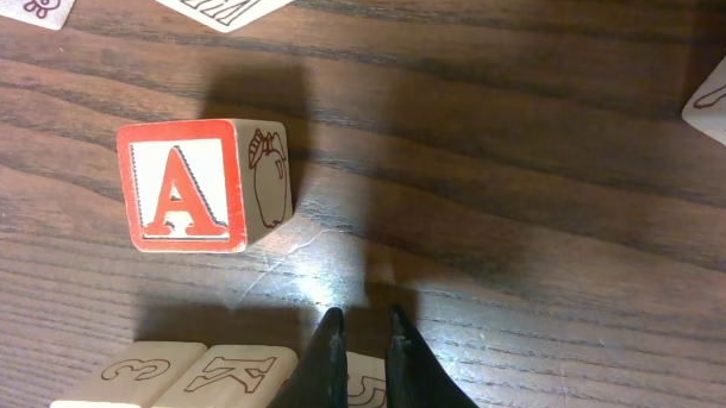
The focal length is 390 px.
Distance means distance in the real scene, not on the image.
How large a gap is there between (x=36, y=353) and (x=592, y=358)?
0.185 m

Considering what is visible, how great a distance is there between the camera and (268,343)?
12.1cm

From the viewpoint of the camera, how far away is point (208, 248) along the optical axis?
0.085 metres

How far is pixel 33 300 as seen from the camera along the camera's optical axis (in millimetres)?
134

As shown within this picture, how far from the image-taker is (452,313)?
0.110 metres

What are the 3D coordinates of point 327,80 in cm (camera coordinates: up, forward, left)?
(3.4, 10.4, 1.0)

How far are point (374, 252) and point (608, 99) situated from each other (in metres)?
0.071

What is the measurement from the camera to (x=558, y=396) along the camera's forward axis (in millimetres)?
109

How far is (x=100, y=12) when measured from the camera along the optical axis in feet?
0.366

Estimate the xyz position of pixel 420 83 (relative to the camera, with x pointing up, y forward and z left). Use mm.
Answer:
(31, 101, -15)

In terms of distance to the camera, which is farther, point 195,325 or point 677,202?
point 195,325

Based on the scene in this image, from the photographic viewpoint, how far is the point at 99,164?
120mm

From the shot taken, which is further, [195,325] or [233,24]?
[195,325]

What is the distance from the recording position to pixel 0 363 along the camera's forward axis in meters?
0.142

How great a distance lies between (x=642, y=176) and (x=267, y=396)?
11.0cm

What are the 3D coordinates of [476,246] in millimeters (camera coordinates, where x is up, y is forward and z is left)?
(-12, 106, -31)

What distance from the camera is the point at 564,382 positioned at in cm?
10.8

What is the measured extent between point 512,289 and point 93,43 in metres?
0.142
